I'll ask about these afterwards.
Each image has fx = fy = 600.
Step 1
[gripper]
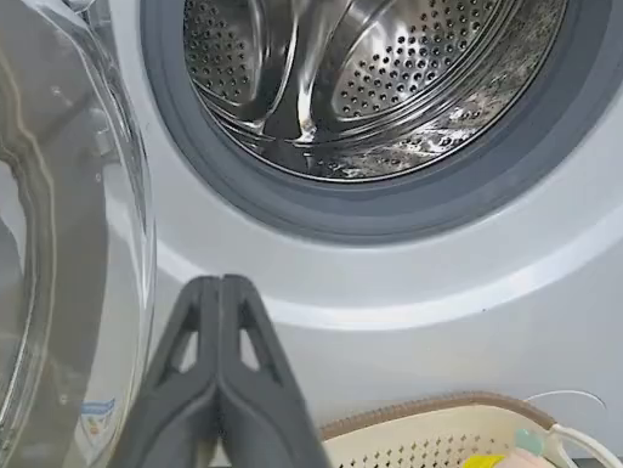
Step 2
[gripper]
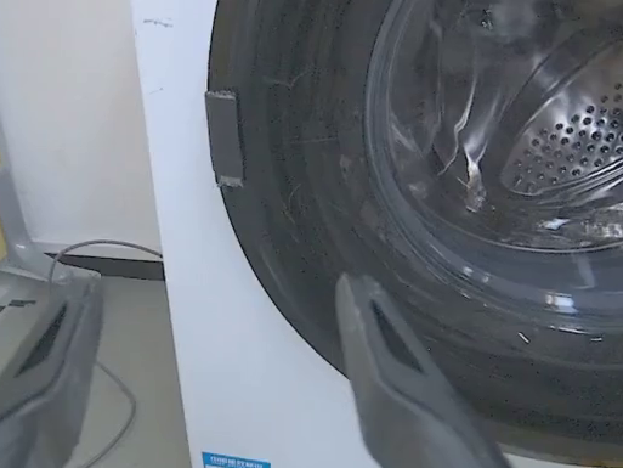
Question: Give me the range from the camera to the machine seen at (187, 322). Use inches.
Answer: ~19.2 in.

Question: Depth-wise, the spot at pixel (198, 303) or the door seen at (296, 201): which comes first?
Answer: The door seen at (296, 201).

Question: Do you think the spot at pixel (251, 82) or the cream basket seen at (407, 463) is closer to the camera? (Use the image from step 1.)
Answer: The cream basket seen at (407, 463).

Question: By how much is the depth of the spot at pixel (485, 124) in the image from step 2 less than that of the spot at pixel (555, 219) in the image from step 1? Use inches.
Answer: 3.2 in.

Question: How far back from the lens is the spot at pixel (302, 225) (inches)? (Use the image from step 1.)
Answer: ~19.5 in.

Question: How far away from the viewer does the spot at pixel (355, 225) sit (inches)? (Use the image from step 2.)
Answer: ~16.4 in.

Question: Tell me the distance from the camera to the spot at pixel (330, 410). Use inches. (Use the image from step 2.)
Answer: ~20.0 in.

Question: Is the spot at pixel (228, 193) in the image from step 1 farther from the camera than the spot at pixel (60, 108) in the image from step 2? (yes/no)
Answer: No.

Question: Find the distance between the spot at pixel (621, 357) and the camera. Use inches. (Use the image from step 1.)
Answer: ~22.8 in.

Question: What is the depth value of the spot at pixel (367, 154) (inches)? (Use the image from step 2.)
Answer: ~16.4 in.

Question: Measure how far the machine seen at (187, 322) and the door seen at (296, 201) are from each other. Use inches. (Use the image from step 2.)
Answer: ~6.4 in.

